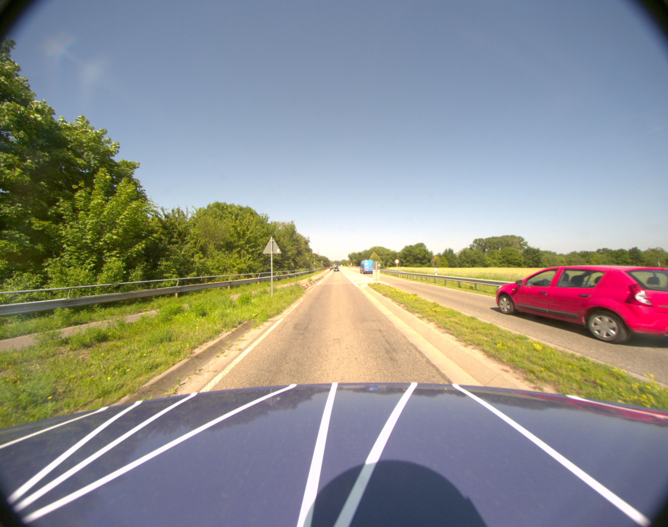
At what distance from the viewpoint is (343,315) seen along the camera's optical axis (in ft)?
28.3

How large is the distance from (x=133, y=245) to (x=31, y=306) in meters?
5.11

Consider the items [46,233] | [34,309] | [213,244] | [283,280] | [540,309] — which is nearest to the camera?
[540,309]

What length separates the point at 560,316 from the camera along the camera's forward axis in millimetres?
5329

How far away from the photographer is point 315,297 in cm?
1256

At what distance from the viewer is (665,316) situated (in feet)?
12.2

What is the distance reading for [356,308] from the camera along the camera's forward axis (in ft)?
33.1

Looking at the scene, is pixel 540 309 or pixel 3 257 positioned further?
pixel 3 257

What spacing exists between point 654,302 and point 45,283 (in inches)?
674

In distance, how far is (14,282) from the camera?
9.35m

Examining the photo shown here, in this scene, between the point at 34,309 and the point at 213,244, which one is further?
the point at 213,244

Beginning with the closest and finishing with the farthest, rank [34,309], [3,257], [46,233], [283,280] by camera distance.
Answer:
[34,309]
[3,257]
[46,233]
[283,280]

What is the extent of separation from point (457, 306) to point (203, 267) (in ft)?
48.8

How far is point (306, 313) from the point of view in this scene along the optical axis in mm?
8550

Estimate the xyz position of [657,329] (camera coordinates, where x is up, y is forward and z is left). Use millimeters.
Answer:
(-1010, 3737, -5124)

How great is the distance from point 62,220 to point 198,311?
10.4 meters

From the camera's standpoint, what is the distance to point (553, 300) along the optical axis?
5620 millimetres

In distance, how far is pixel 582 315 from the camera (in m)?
4.86

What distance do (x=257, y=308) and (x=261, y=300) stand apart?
2255 millimetres

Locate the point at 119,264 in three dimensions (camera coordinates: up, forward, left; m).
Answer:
(0.06, 10.31, 9.48)

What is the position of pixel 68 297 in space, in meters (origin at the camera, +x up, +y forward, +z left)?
(-1.08, 8.09, 9.20)

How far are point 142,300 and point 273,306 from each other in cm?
600
